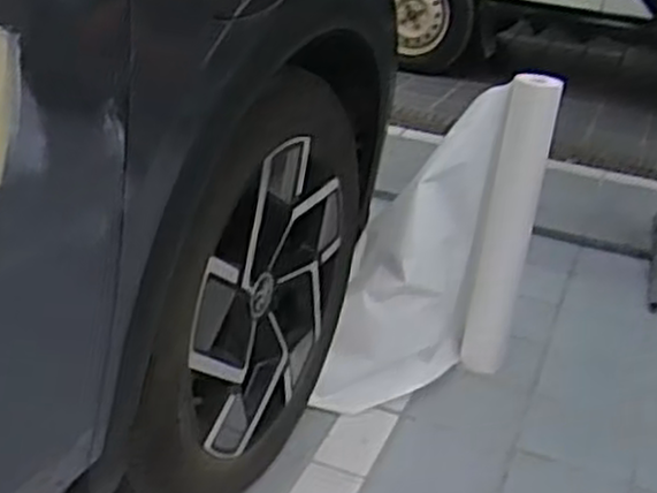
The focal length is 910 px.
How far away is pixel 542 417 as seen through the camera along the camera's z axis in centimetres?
174.6

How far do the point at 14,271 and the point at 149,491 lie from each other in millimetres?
516

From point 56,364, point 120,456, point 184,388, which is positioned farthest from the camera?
point 184,388

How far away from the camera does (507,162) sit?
5.368 ft

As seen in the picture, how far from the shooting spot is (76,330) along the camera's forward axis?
2.730 ft

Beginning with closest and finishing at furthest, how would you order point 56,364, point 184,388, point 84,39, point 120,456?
point 84,39, point 56,364, point 120,456, point 184,388

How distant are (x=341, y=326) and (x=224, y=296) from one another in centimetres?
49.9

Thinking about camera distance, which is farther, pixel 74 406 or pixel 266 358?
pixel 266 358

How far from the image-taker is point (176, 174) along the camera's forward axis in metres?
0.915

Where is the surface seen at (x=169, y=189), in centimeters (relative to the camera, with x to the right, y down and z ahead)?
(-15.8, -5.7, 90.7)

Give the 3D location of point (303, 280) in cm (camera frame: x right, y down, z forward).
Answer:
(-4.0, 5.4, 145.7)

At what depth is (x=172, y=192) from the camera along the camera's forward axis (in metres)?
0.914

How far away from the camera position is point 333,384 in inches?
64.92

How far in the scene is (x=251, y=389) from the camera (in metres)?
1.367

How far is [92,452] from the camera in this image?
37.82 inches

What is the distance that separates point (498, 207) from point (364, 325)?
327 mm

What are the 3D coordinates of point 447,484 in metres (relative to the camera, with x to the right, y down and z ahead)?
(0.201, 0.403, 1.550)

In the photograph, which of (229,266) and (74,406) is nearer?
(74,406)

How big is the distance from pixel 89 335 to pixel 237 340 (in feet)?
1.484

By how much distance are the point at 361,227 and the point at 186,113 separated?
0.800 meters

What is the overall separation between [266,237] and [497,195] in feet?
1.849

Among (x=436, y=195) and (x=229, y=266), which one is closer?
(x=229, y=266)

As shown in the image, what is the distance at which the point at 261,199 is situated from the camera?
1.230 metres
